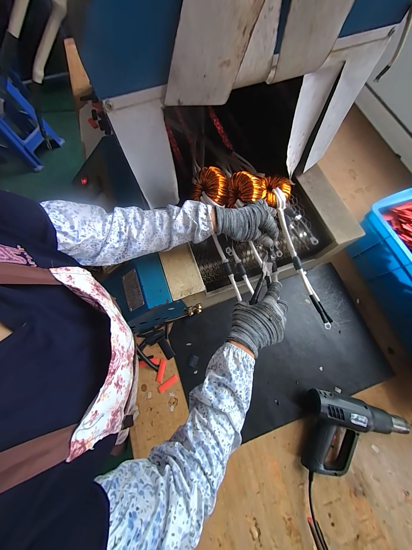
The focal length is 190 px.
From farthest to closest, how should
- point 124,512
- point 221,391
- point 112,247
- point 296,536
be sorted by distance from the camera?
1. point 296,536
2. point 112,247
3. point 221,391
4. point 124,512

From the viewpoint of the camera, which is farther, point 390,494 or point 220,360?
point 390,494

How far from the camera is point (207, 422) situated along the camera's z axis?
0.270 m

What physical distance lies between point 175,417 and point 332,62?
2.664ft

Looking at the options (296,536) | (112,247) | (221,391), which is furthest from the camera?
(296,536)

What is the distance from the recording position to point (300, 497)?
18.81 inches

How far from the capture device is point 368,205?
732mm

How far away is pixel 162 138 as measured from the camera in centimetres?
30.8

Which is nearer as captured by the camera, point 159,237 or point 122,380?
point 122,380

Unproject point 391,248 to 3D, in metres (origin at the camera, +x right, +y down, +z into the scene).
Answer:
(0.504, -0.073, 0.529)

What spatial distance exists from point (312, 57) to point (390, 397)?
77.7 centimetres

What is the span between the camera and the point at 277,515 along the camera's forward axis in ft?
1.539

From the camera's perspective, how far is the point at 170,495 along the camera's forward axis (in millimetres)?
212

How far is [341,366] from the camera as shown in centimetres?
56.5

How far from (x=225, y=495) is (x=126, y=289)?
569 mm

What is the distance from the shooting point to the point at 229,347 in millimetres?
318

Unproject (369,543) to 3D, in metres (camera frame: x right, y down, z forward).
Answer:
(0.378, 0.619, 0.449)

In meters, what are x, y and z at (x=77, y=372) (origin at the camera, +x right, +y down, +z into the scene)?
(-0.139, 0.105, 0.209)

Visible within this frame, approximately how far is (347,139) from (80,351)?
3.876 ft

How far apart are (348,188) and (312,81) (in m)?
0.580

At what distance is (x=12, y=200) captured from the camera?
0.760 feet

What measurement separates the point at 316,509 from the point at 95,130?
4.860 ft

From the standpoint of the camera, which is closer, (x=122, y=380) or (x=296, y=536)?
(x=122, y=380)
